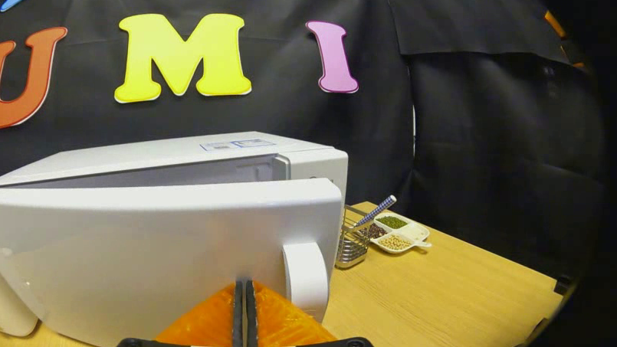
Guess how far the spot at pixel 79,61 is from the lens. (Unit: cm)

31.4 cm

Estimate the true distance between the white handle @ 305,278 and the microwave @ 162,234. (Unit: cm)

8.0 cm

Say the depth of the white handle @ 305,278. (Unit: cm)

12.2 cm

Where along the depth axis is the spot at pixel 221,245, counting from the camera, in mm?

119 mm

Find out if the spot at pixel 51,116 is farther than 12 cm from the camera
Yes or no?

yes

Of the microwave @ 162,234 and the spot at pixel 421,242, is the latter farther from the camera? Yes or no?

yes

